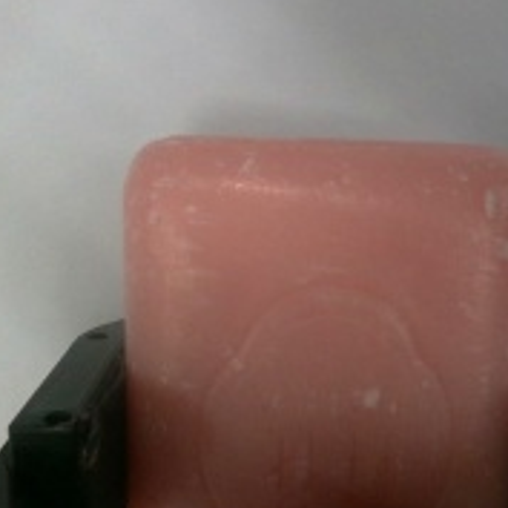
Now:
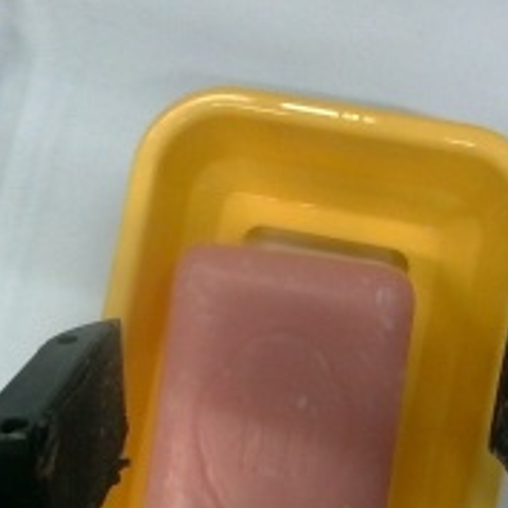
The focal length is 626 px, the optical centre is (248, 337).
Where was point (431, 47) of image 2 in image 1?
out of view
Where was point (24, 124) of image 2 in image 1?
out of view
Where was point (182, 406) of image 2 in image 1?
moved
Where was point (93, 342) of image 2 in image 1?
on the gripper
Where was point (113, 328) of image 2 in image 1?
moved
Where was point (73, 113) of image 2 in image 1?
out of view
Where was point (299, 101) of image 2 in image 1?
out of view
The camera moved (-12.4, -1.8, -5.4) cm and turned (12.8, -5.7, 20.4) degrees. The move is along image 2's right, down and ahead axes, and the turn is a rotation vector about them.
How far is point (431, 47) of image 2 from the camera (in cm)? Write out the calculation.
In image 1: out of view, so can't triangulate
Depth ~ 17.0 cm
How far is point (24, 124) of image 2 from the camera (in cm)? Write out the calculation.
In image 1: out of view, so can't triangulate
Depth ~ 18.1 cm
